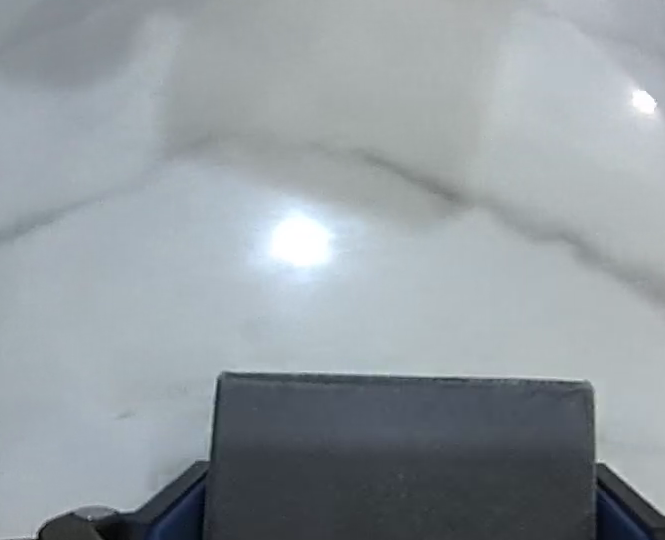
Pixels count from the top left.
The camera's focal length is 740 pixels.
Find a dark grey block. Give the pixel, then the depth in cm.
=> (400, 516), 10.2 centimeters
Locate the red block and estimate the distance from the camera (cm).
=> Not in this picture
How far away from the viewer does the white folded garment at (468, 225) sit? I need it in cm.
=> No white folded garment visible
